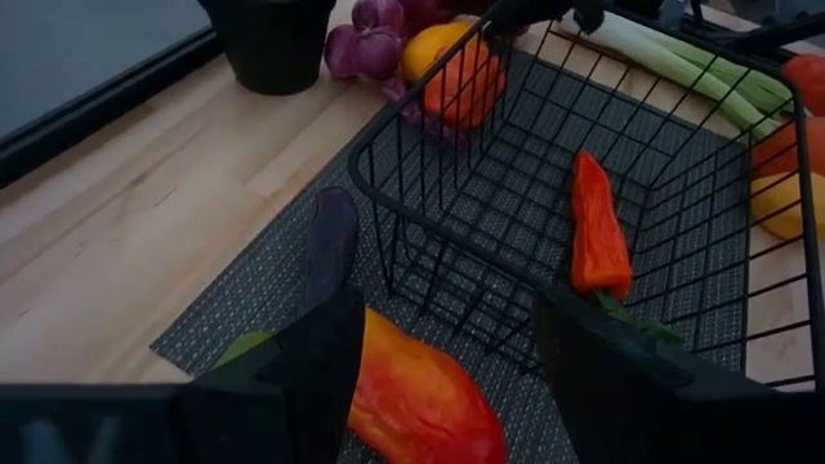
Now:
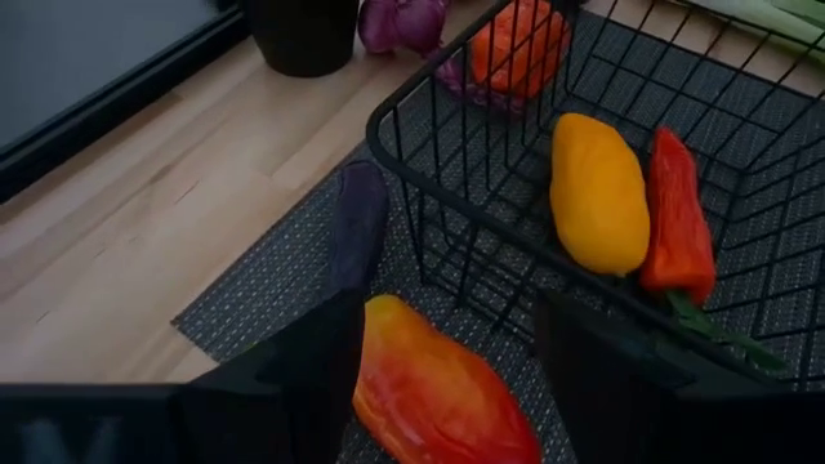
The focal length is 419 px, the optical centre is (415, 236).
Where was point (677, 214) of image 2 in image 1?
[596, 220]
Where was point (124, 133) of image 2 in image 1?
[97, 142]
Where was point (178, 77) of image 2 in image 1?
[150, 91]
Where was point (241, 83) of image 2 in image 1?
[213, 98]
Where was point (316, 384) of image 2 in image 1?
on the gripper
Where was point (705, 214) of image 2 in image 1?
[621, 224]
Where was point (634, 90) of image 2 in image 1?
[559, 120]
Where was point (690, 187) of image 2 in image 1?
[607, 202]
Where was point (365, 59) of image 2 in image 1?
[330, 82]
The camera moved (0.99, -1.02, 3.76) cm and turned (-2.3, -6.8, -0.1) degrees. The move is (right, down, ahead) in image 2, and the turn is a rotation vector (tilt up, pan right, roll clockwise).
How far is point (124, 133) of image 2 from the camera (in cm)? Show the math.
In image 1: (97, 142)
Lens distortion: small
Corrected for the turn = (97, 142) rotated by (2.3, 6.8, 0.1) degrees = (167, 132)
Parallax in x = 167 - 124 = 43 px
Pixels from centre = 167 - 415 = -248 px
Depth = (focal length * move right - pixels from centre * move ahead) / parallax = (419 * 0.99 - (-248) * 3.76) / 43 = (414.81 - (-932.48)) / 43 = 1347.29 / 43 = 31.3 cm
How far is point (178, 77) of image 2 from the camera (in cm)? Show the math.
In image 1: (150, 91)
Lens distortion: small
Corrected for the turn = (150, 91) rotated by (2.3, 6.8, 0.1) degrees = (212, 81)
Parallax in x = 212 - 178 = 34 px
Pixels from centre = 212 - 415 = -203 px
Depth = (focal length * move right - pixels from centre * move ahead) / parallax = (419 * 0.99 - (-203) * 3.76) / 34 = (414.81 - (-763.28)) / 34 = 1178.09 / 34 = 34.6 cm
